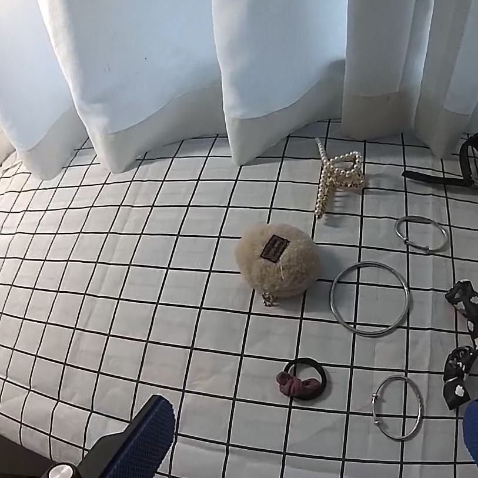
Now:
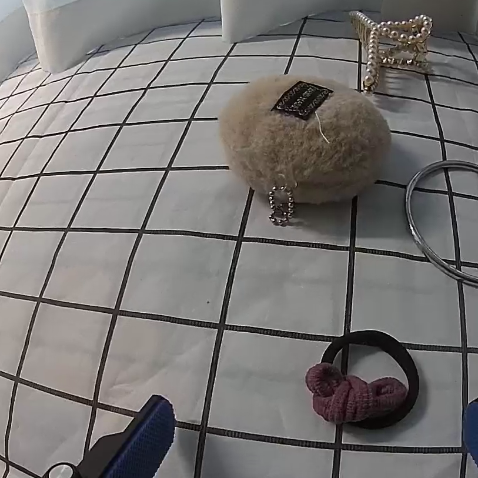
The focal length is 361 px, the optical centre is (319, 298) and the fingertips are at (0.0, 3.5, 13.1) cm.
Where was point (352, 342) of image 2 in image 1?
[298, 362]
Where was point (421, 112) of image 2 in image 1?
[352, 224]
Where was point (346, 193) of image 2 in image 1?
[299, 291]
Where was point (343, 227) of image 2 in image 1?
[298, 307]
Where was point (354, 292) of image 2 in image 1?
[300, 339]
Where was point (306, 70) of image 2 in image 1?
[284, 198]
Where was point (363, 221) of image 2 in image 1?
[308, 303]
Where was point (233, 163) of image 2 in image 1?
[243, 277]
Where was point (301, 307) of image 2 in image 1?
[276, 346]
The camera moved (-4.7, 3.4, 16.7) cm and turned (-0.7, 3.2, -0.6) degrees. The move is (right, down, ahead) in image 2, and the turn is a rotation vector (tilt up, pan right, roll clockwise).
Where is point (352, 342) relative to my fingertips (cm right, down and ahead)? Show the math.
Match in image 1: (298, 362)
Lens distortion: small
Corrected for the turn = (298, 362) rotated by (0.7, -3.2, 0.6) degrees = (277, 357)
Parallax in x = 277 - 352 = -75 px
Pixels from centre = 277 - 319 = -42 px
Depth = (focal length * move right - pixels from centre * move ahead) / parallax = (361 * (-4.7) - (-42) * 16.7) / (-75) = (-1696.7 - (-701.4)) / (-75) = -995.3 / (-75) = 13.3 cm
Right of the camera = (x - centre x) * depth / focal length = (352 - 319) * 13.3 / 361 = 1.2 cm
Down from the camera = (y - centre y) * depth / focal length = (342 - 298) * 13.3 / 361 = 1.6 cm
From the fingertips = (right, down, depth) - fingertips = (1.2, 1.6, 13.3) - (0.0, 3.5, 13.1) = (1.2, -1.9, 0.2) cm
Would the fingertips close on that exact spot? maybe
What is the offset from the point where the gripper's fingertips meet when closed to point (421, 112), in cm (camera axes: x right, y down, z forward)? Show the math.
Match in image 1: (352, 224)
Lens distortion: too large to triangulate
Depth by eye ≈ 18.9 cm
Right of the camera ≈ 6.1 cm
Down from the camera ≈ -11.1 cm
From the fingertips = (right, down, depth) - fingertips = (6.1, -11.1, 18.9) - (0.0, 3.5, 13.1) = (6.1, -14.6, 5.8) cm
Would the fingertips close on that exact spot? no
